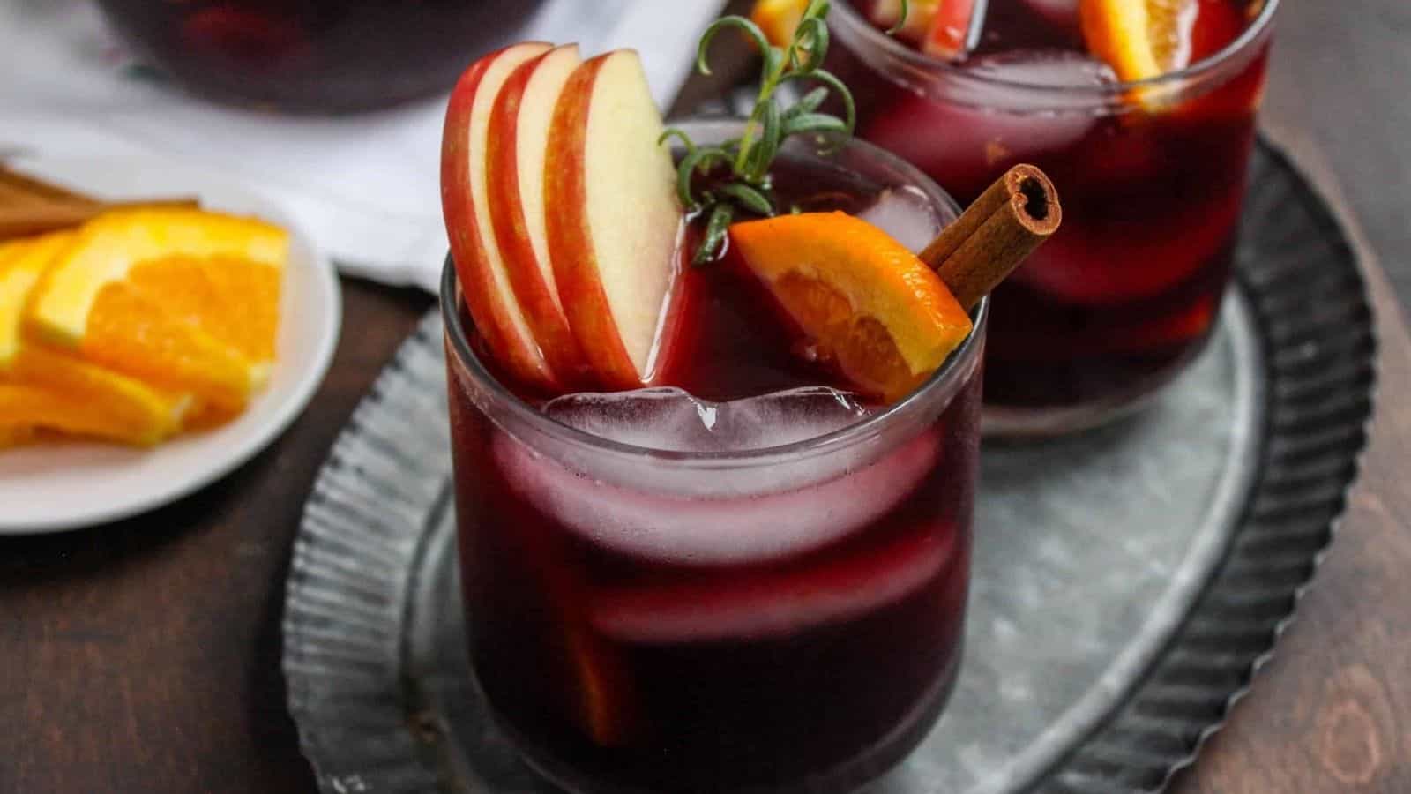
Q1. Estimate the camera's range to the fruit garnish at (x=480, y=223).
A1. Maybe 35.2 centimeters.

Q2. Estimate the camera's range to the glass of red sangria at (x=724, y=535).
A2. Maybe 34.5 centimeters.

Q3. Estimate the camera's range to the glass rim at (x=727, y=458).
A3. Maybe 33.5 centimeters.

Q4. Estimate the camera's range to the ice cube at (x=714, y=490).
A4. Maybe 34.1 centimeters.

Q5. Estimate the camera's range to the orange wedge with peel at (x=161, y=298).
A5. Maybe 49.6 centimeters.

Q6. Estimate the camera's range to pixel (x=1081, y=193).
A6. Maybe 43.0 centimeters.

